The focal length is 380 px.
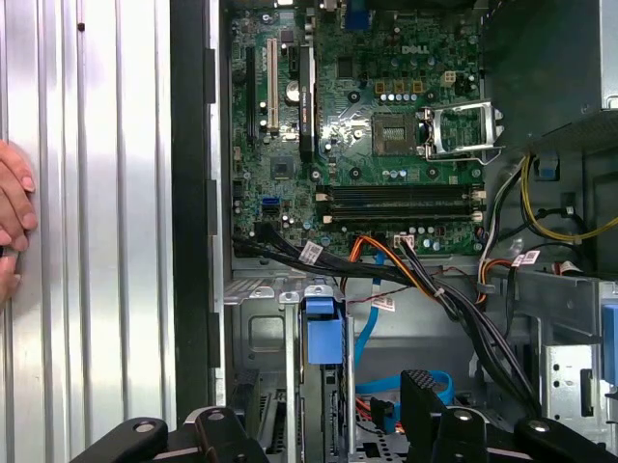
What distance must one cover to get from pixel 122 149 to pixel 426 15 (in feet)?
1.10

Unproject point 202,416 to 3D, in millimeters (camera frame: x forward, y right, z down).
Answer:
(106, -29, 50)

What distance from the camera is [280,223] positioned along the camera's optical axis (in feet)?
1.22

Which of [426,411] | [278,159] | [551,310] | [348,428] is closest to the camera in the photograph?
[426,411]

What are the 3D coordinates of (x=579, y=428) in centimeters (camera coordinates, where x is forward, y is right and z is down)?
(22.9, 16.5, 11.6)

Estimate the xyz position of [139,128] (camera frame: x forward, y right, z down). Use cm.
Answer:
(39.3, -17.3, -11.2)

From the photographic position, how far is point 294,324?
0.775ft

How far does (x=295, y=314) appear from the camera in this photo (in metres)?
0.24

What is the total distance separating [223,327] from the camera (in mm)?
223

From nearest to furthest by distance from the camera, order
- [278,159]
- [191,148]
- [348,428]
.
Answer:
[191,148], [348,428], [278,159]

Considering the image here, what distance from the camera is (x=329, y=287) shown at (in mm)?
232

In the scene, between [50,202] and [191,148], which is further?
[50,202]

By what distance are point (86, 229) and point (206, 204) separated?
0.24 m

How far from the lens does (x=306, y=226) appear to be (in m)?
0.37

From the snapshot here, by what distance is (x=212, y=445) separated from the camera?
93mm

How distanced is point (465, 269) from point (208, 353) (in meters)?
0.27

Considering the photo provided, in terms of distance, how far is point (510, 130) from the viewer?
0.34 m

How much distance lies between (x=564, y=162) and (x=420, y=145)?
0.15 meters

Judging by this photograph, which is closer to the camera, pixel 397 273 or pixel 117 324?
pixel 397 273

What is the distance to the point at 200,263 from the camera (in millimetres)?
215

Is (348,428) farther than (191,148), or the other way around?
(348,428)

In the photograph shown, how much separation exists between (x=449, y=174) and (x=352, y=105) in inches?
4.59

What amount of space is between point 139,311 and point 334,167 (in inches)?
9.69
